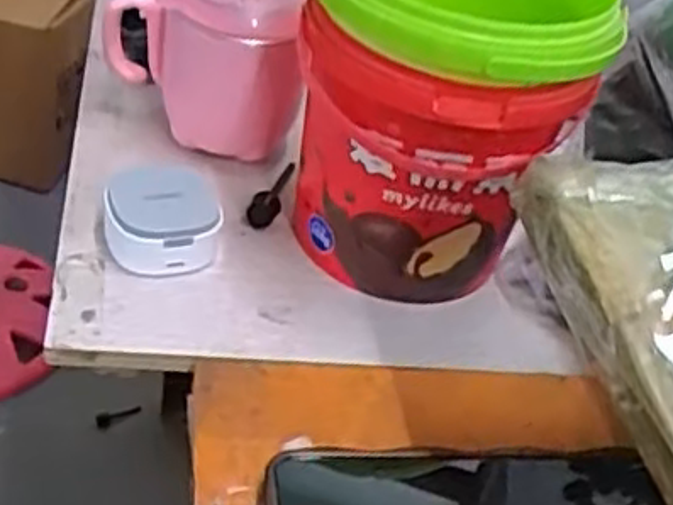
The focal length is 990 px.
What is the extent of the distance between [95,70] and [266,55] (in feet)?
0.489

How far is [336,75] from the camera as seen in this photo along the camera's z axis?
1.393ft

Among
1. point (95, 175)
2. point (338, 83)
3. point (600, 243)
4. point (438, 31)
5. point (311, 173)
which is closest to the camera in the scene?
point (600, 243)

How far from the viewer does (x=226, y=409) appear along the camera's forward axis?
408 mm

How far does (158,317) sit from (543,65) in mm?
203

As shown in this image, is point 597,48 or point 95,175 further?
point 95,175

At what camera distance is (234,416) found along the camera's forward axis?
40.5cm

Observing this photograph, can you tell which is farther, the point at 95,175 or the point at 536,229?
the point at 95,175

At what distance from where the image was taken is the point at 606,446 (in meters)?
0.415

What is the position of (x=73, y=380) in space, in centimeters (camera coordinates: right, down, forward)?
(-34.7, 16.8, 130.3)

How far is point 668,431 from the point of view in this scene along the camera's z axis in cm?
26.6

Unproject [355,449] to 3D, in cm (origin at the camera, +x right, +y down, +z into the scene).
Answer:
(0.7, 7.7, 39.6)

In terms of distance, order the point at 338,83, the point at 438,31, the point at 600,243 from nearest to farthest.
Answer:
the point at 600,243 < the point at 438,31 < the point at 338,83

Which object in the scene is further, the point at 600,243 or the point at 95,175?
the point at 95,175

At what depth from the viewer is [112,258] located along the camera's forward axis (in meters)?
0.469

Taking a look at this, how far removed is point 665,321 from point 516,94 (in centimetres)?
14.3

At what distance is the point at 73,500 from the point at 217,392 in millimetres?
846

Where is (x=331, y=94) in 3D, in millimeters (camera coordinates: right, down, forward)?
(-2, -70, 433)

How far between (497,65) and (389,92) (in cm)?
4.7

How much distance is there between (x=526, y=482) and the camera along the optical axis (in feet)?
1.737

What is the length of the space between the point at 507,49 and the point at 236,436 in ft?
0.602

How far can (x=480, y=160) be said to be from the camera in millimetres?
423

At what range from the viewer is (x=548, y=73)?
1.309ft
